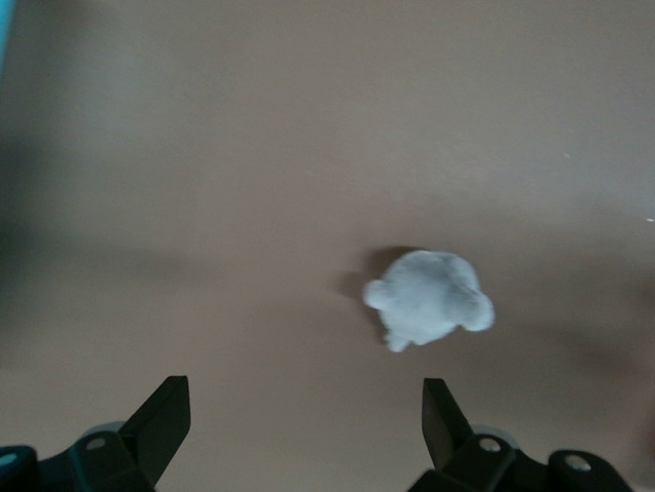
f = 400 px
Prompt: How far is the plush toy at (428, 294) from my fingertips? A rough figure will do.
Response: approx. 8 inches

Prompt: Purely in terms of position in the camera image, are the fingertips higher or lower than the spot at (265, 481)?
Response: higher

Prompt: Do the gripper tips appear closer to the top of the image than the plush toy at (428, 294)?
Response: no

